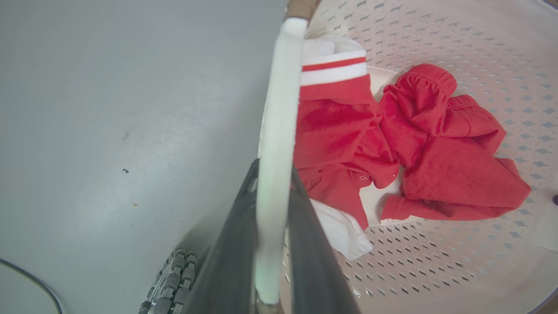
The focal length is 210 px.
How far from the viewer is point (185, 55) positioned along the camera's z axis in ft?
0.885
